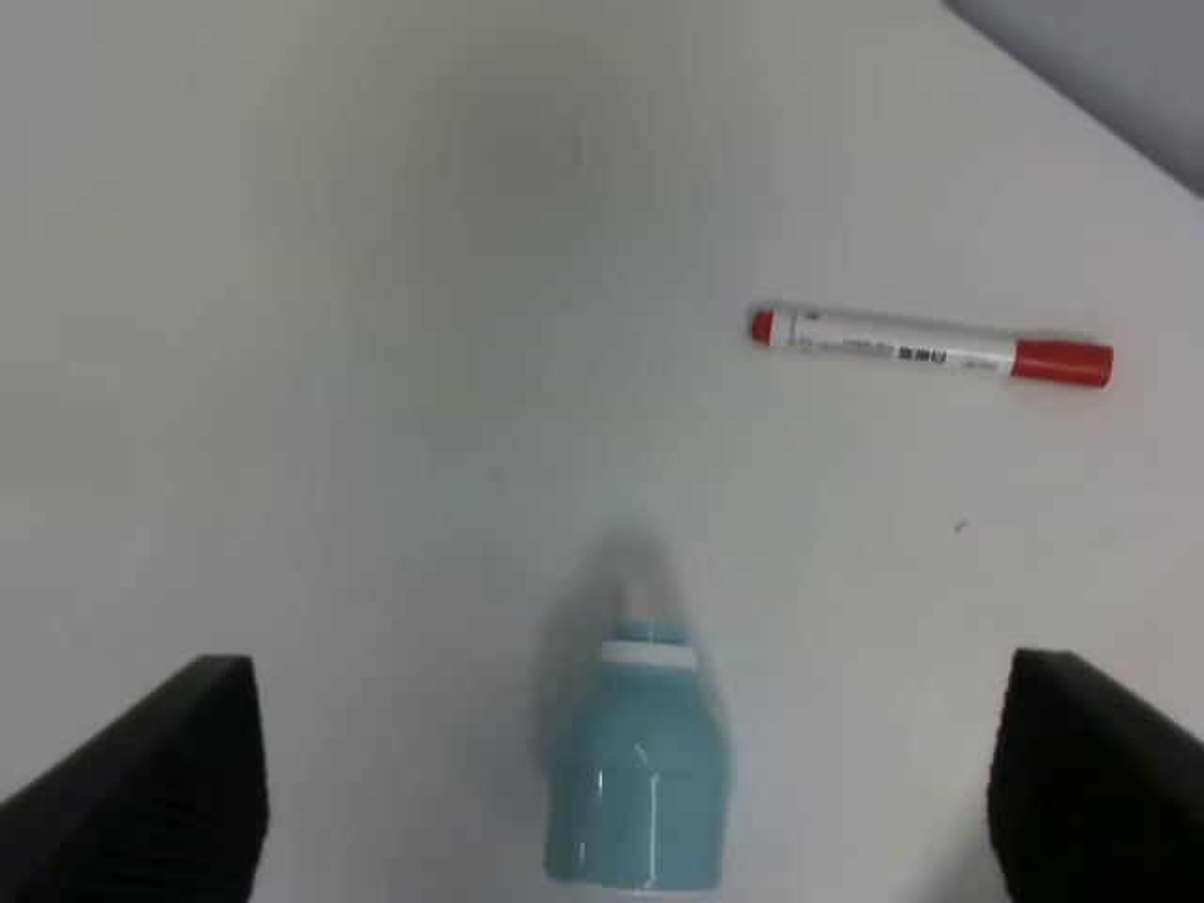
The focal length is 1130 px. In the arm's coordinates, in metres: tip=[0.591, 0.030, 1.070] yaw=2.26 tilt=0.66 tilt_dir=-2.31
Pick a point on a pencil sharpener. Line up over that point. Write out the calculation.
Pencil sharpener: pixel (636, 787)
Where the gripper would land: (705, 760)
Gap right in the image ≈ -0.022 m
Gap up in the image ≈ -0.008 m
Image right, in the arm's axes = (cos(yaw), sin(yaw)) = (cos(2.26), sin(2.26)) = (-0.636, 0.772)
Image up, in the arm's axes = (-sin(yaw), cos(yaw)) = (-0.772, -0.636)
Move = gap right · image right + gap up · image up = -0.022 · (-0.636, 0.772) + (-0.008) · (-0.772, -0.636) = (0.020, -0.012) m
Goal = tip + move = (0.591, 0.030) + (0.020, -0.012) = (0.611, 0.018) m
Distance to move = √(0.020² + (-0.012)²) = 0.023 m
Lined up before moving (within 0.02 m)? 0.023 ≥ 0.02, so no
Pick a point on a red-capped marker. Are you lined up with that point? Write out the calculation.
Red-capped marker: pixel (934, 345)
Where the gripper would land: (705, 760)
Gap right in the image ≈ 0.097 m
Gap up in the image ≈ 0.164 m
Image right, in the arm's axes = (cos(yaw), sin(yaw)) = (cos(2.26), sin(2.26)) = (-0.636, 0.772)
Image up, in the arm's axes = (-sin(yaw), cos(yaw)) = (-0.772, -0.636)
Move = gap right · image right + gap up · image up = 0.097 · (-0.636, 0.772) + 0.164 · (-0.772, -0.636) = (-0.188, -0.029) m
Goal = tip + move = (0.591, 0.030) + (-0.188, -0.029) = (0.403, 0.001) m
Distance to move = √((-0.188)² + (-0.029)²) = 0.190 m
Lined up (within 0.02 m)? 0.190 ≥ 0.02, so no
